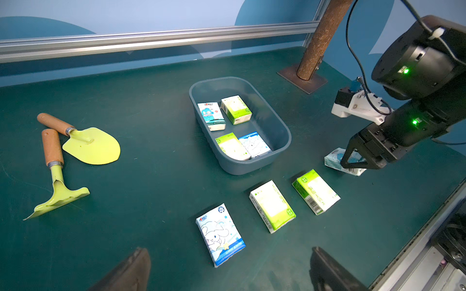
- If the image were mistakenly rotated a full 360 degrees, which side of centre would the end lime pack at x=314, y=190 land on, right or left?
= right
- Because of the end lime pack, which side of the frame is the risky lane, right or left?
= right
